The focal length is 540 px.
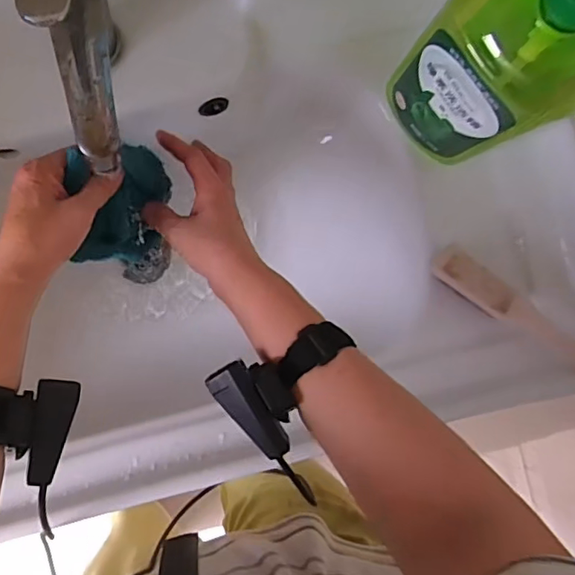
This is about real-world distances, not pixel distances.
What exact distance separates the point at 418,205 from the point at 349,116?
0.117 metres

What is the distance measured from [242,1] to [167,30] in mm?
74

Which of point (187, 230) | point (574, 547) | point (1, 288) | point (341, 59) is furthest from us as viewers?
point (574, 547)

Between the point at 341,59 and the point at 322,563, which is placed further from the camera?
the point at 341,59

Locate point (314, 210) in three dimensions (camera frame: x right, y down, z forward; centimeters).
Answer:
(2.7, -8.7, 62.2)

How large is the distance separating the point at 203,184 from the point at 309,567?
0.306 meters

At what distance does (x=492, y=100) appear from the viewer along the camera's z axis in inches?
14.92

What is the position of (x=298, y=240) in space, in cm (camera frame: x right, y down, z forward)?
(1.0, -5.5, 63.4)

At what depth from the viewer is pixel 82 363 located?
58.9cm

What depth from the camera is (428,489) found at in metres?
0.326

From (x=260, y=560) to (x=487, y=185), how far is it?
389 millimetres

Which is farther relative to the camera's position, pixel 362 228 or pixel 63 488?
pixel 362 228

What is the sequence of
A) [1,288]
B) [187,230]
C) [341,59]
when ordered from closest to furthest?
[1,288] → [187,230] → [341,59]

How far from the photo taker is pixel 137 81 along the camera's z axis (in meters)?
0.497

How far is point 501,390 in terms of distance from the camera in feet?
1.727

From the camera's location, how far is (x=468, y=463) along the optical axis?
1.092ft

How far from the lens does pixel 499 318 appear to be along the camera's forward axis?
532 millimetres

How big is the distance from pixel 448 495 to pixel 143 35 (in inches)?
17.39

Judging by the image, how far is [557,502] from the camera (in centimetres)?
74.3

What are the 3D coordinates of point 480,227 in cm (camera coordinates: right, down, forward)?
(18.2, -5.8, 55.5)

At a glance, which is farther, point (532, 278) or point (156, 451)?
point (532, 278)

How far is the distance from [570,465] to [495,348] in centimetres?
26.8

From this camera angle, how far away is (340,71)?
1.840ft
